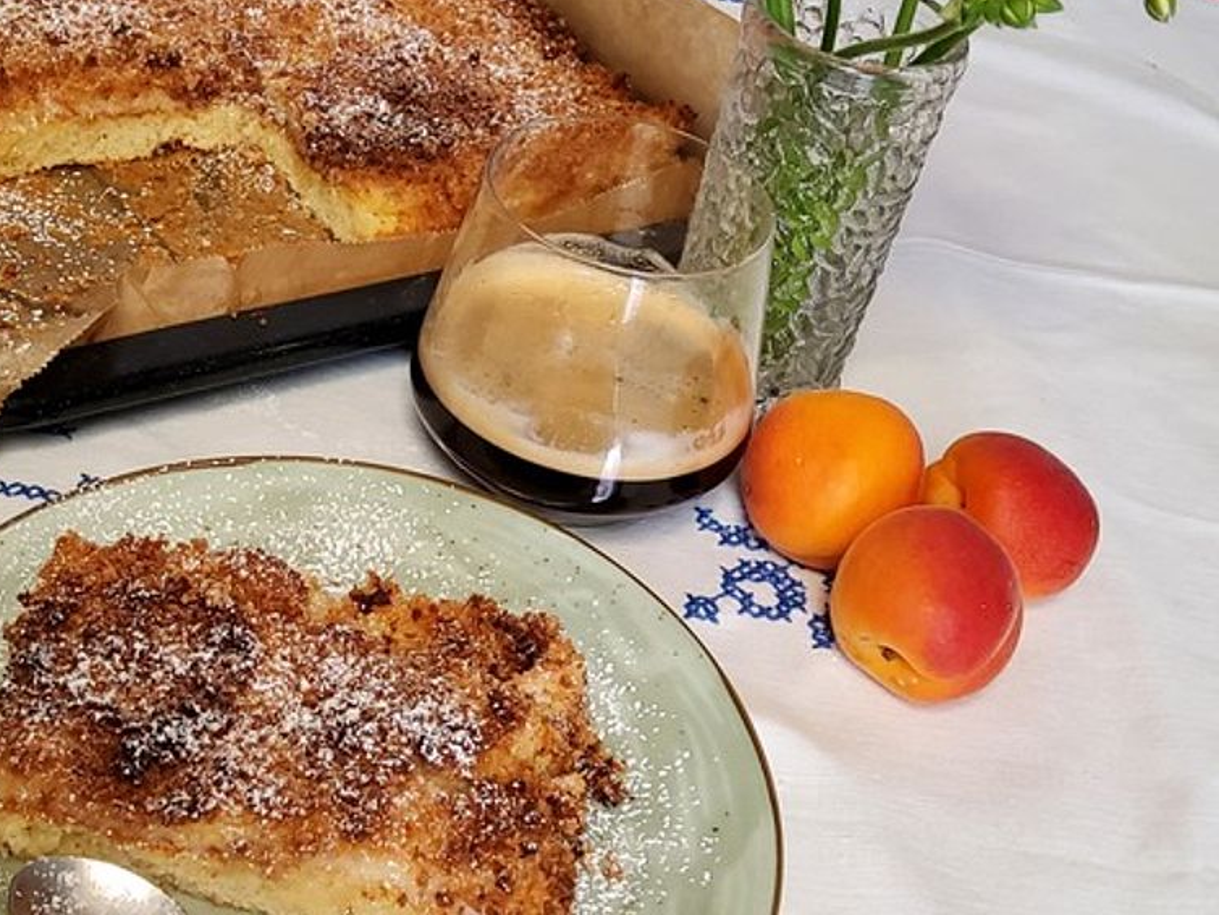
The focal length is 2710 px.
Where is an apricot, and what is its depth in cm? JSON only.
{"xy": [927, 603], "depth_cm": 64.7}
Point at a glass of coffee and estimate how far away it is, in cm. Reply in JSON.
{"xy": [595, 324], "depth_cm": 67.8}
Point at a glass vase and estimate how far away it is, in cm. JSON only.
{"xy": [823, 165], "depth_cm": 69.7}
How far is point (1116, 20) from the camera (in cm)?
99.0
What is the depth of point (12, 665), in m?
0.594
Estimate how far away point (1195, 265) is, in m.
0.854
